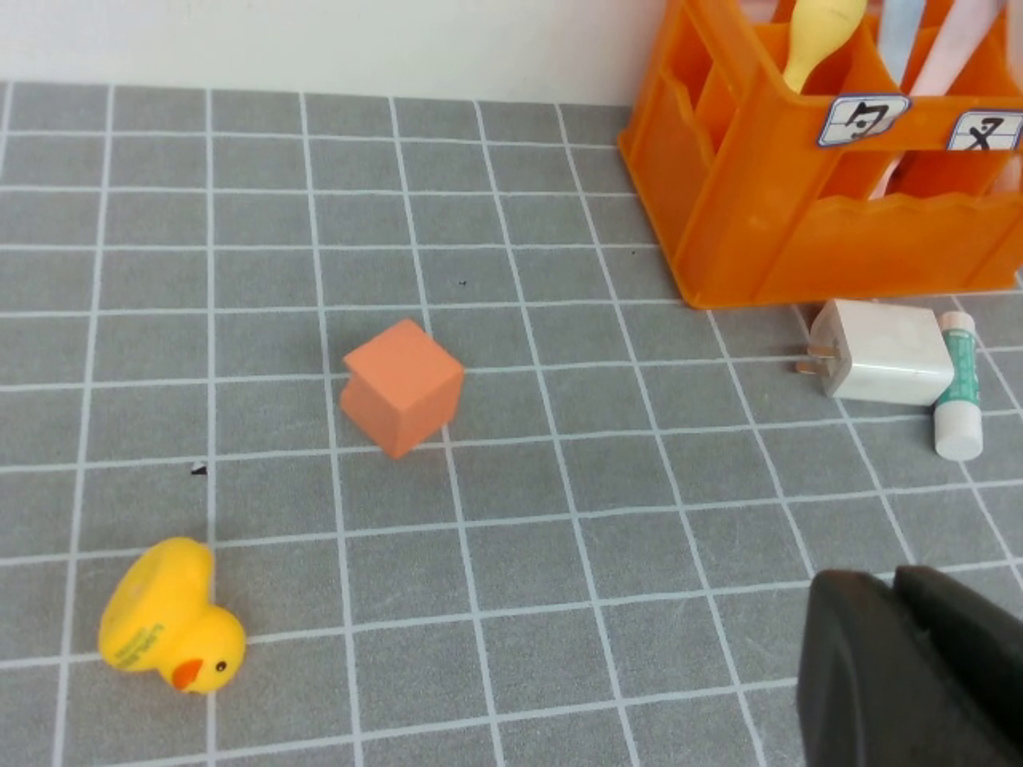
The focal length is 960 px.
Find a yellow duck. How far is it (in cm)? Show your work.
Location: (162, 623)
Edge pixels: (115, 590), (244, 635)
Size in pixels = sqrt((244 - 115)^2 + (635 - 590)^2) = 137 px
Real size ≈ 4.6 cm
Distance from the camera = focal length * real size / size in pixels = 960 * 4.6 / 137 = 32.2 cm
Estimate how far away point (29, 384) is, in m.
0.40
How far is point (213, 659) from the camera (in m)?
0.32
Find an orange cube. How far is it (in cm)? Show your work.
Location: (403, 390)
Edge pixels: (360, 427), (440, 346)
Size in pixels = sqrt((440 - 360)^2 + (427 - 346)^2) = 114 px
Real size ≈ 4.9 cm
Distance from the camera = focal length * real size / size in pixels = 960 * 4.9 / 114 = 41.3 cm
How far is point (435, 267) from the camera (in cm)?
48.0
